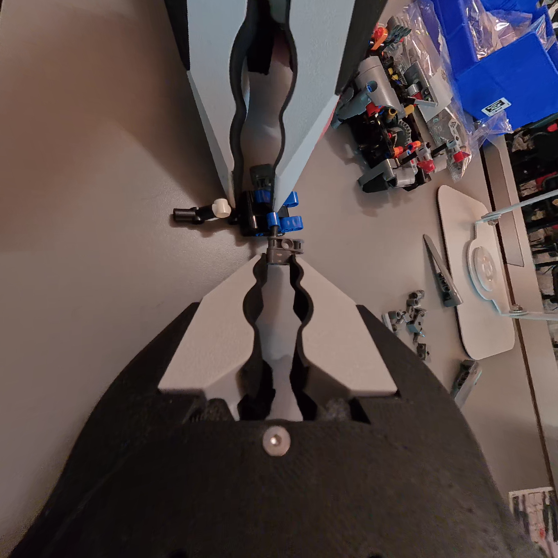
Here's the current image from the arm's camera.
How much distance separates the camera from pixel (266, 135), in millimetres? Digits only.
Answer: 176
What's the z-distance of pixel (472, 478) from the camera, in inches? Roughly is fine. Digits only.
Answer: 2
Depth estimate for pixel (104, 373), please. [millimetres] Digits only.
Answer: 105
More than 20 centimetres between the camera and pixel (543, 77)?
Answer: yes
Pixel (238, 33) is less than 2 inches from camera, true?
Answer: no
